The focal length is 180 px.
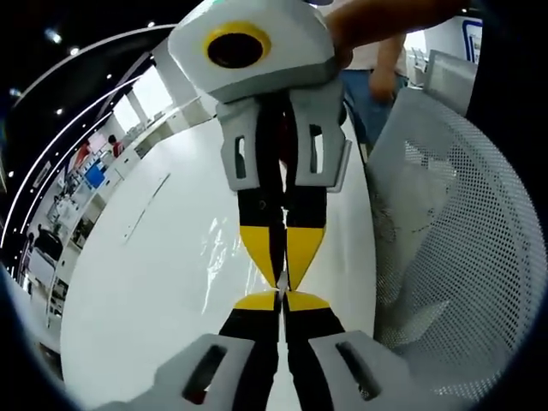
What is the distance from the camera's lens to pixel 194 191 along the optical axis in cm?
42.0

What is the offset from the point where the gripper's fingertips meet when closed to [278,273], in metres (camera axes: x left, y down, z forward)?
(-0.001, -0.004, 0.001)

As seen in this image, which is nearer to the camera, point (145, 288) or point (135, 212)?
point (145, 288)

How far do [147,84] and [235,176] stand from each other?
6241 millimetres

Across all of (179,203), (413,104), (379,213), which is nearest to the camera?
(413,104)

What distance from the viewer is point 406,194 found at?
0.189 meters

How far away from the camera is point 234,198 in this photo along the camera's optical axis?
0.353 m

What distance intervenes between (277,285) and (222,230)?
0.671 ft

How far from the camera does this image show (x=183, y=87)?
10.961ft

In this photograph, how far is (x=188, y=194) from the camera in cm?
42.1

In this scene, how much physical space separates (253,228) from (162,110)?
5754 millimetres

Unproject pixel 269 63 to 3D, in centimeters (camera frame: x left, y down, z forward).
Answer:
(0.6, -7.3, 7.0)

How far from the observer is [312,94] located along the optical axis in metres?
0.089

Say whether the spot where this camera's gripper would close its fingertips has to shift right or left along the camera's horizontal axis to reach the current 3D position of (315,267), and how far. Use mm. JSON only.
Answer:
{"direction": "right", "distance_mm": 46}

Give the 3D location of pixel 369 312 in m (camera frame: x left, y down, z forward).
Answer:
(-0.097, 0.114, 0.158)

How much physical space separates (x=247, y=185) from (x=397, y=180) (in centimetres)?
20.5

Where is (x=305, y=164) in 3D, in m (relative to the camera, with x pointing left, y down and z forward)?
(-0.014, -0.025, 0.103)

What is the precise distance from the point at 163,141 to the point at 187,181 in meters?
0.951

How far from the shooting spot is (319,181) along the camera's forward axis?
102 millimetres

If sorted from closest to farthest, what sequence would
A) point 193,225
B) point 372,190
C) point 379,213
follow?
point 379,213 → point 372,190 → point 193,225

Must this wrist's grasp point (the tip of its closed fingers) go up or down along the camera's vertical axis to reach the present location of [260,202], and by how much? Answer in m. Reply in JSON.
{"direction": "up", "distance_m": 0.054}

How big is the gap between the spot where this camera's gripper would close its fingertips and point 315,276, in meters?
0.101

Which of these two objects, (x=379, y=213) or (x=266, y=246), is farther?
(x=379, y=213)

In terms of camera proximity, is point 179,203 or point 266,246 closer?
point 266,246

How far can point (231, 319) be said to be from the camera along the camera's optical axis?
7.3cm

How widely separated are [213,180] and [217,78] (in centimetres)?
37.1

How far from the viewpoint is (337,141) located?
9.3 cm
